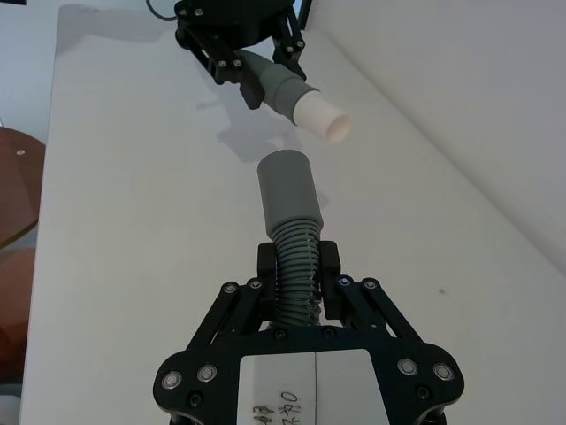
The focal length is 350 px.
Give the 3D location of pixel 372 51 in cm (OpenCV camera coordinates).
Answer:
(16.4, -30.0, 64.5)

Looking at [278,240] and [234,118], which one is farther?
[234,118]

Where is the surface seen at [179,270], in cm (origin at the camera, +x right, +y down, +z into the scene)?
(-8.5, 4.7, 27.9)

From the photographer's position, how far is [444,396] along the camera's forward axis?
9.7 cm

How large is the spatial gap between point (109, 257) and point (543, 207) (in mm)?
434

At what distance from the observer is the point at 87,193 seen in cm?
32.3

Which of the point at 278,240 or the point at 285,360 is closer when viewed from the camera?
the point at 285,360

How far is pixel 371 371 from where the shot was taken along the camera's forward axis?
102 mm

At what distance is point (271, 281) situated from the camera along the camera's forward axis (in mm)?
152

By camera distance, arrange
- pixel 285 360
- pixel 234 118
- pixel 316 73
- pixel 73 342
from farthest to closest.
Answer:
pixel 316 73 → pixel 234 118 → pixel 73 342 → pixel 285 360

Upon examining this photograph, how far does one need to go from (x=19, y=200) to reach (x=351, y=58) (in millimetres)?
716

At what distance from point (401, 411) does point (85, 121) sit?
16.89 inches

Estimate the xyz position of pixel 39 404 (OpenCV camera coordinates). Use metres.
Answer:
(-0.145, 0.113, 0.203)

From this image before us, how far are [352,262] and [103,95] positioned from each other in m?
0.370

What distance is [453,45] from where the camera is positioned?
0.473m

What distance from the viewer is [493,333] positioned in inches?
10.97

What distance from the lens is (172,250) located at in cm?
29.2

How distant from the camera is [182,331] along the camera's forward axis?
0.805 feet

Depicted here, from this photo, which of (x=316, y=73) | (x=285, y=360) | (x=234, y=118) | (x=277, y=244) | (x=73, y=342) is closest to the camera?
(x=285, y=360)

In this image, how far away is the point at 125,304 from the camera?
0.835 ft

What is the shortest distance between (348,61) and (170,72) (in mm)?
331

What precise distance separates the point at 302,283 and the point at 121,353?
15.4 cm

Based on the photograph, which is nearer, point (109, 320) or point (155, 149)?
point (109, 320)
